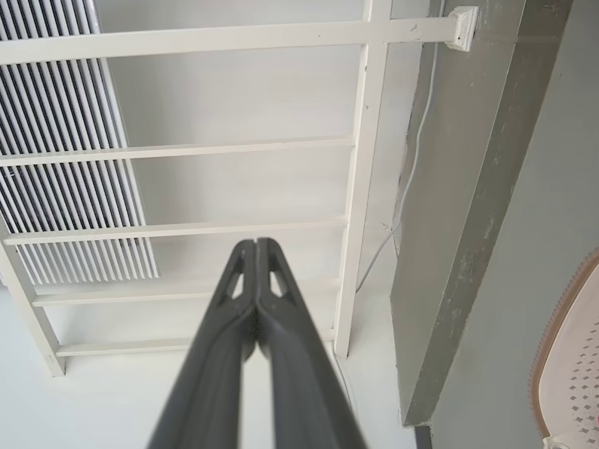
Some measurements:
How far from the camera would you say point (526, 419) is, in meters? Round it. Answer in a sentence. Measured from the camera, point (526, 419) is 0.74m away.
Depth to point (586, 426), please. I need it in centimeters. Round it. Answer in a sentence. From the viewpoint of this photo, point (586, 426) is 48cm away.
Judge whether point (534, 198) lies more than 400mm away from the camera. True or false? True
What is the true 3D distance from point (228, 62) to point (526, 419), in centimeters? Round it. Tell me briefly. Straight-line distance, point (228, 62) to point (526, 419): 99cm.
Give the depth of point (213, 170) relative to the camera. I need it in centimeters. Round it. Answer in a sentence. Looking through the camera, point (213, 170) is about 105cm away.
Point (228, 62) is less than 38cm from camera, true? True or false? False
